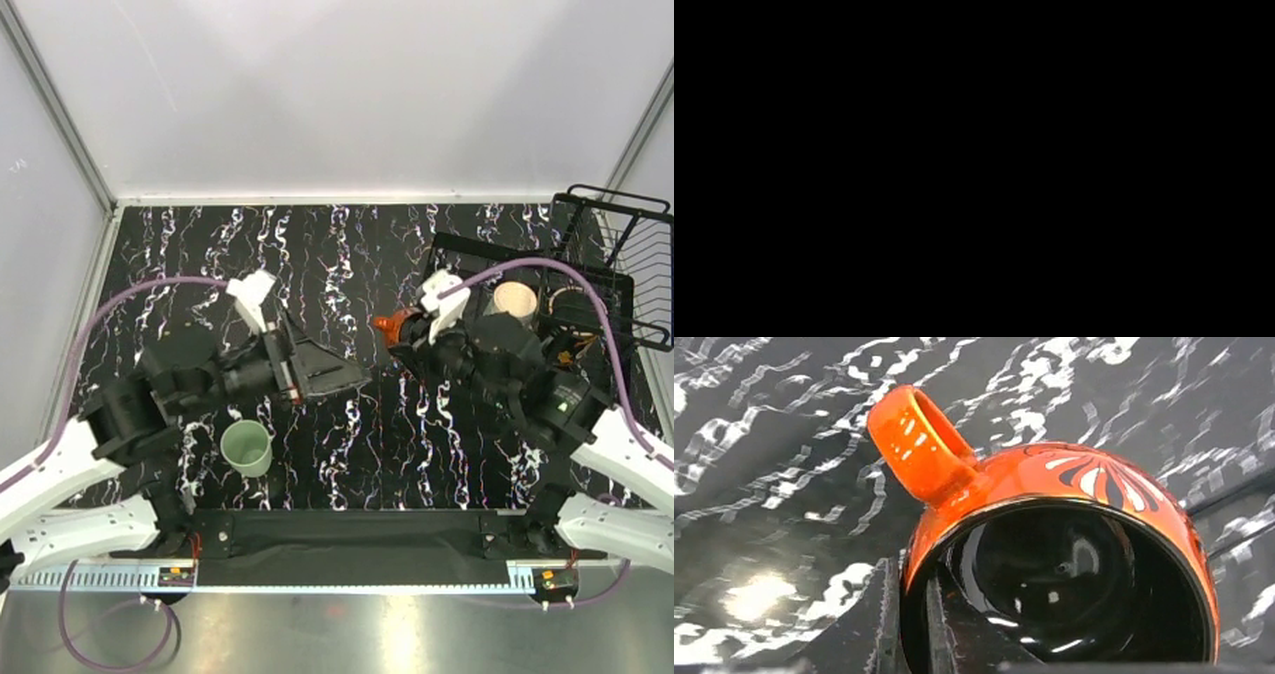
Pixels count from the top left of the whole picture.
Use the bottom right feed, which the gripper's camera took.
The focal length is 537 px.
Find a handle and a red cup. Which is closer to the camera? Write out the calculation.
Handle: pixel (917, 444), depth: about 12.1 cm
Red cup: pixel (1058, 566), depth: about 15.8 cm
Comparison: 12.1 < 15.8
Closer to the camera: handle
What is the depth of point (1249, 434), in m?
0.457
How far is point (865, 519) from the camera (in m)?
0.408
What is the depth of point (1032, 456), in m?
0.133
